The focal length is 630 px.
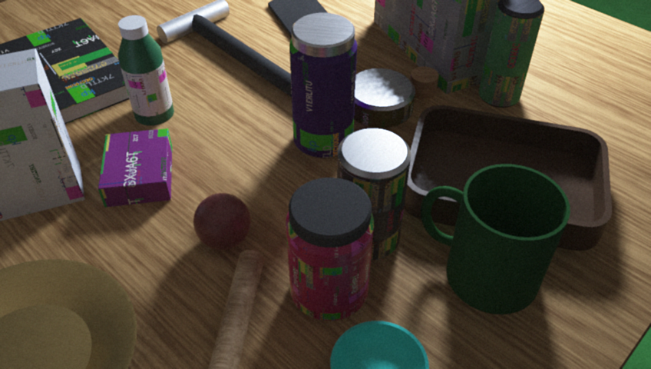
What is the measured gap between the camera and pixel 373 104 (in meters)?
0.745

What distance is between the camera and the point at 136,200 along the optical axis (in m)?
0.674

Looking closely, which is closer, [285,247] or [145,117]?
[285,247]

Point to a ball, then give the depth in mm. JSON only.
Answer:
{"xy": [222, 221], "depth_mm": 596}

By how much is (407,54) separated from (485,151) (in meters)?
0.216

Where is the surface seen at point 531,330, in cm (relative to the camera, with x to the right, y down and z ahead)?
(18.8, 13.2, 57.0)

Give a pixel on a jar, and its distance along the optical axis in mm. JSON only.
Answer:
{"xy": [322, 82], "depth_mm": 647}

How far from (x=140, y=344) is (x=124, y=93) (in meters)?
0.366

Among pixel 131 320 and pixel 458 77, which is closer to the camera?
pixel 131 320

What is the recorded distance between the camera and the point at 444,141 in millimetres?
748

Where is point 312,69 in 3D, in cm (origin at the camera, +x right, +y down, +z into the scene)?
(-1.3, -11.7, 63.8)

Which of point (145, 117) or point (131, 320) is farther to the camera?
point (145, 117)

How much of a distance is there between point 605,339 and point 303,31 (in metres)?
0.410

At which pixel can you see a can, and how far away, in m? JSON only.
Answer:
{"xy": [383, 98], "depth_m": 0.753}

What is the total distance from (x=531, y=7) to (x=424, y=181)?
0.233m

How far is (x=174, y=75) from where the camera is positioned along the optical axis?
0.845 metres

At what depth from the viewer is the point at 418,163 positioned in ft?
2.364

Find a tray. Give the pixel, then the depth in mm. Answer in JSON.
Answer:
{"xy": [510, 141], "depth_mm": 745}

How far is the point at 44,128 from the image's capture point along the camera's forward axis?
0.605m

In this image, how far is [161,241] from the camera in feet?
2.107

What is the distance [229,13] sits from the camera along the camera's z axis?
95.8 cm
